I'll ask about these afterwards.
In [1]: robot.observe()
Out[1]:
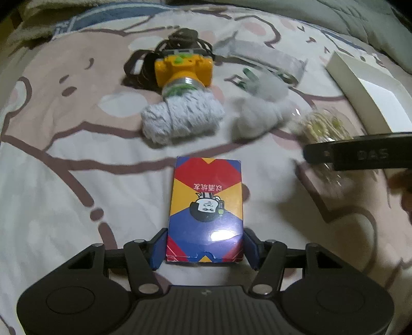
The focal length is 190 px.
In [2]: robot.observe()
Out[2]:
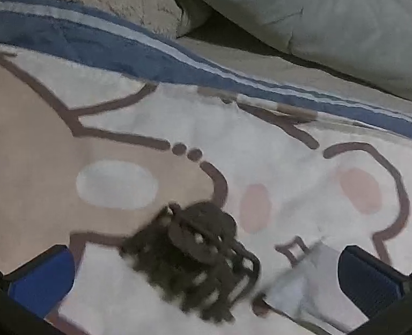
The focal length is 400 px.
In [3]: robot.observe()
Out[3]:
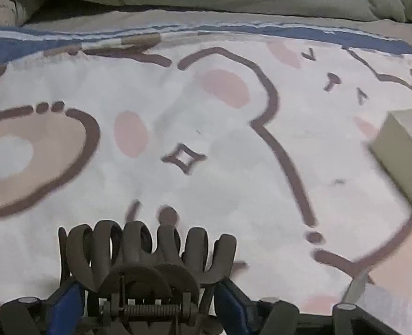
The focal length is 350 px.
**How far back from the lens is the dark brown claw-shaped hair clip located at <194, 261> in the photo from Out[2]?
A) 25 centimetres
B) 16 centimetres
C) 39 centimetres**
A)

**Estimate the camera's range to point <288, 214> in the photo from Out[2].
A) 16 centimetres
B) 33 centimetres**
B)

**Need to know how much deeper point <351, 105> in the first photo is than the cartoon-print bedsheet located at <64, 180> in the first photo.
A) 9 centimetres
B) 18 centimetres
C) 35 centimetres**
A)

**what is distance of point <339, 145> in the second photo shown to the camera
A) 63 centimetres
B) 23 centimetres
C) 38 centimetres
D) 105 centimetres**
C)

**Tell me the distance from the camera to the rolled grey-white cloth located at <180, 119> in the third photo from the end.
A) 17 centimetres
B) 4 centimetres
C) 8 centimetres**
A)

